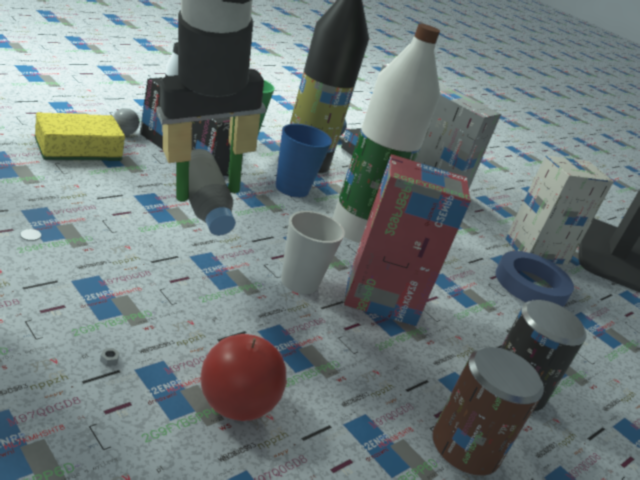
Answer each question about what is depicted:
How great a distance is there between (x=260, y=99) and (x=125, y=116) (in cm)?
44.6

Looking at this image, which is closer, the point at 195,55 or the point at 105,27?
the point at 195,55

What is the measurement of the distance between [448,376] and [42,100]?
785 mm

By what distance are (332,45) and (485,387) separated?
24.24 inches

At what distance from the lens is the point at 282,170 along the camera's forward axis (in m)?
1.04

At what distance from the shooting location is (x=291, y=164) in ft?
3.37

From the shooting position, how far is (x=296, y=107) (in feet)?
3.67

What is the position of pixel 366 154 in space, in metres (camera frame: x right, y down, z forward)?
(0.064, -0.118, 0.936)

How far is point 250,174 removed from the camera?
3.568 feet

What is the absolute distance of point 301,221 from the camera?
0.85m

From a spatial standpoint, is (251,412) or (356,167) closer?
(251,412)

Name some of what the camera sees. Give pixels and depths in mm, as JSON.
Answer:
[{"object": "box", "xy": [558, 208], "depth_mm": 1037}, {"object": "can", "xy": [546, 342], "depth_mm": 722}]

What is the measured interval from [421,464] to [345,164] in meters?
0.66

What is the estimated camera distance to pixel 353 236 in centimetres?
99.2

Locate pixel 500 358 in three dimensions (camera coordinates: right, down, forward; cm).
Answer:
(17.5, 11.5, 65.8)

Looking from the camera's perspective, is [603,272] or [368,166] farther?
[603,272]

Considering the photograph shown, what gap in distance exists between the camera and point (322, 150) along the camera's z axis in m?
1.02

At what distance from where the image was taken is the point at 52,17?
4.781 feet
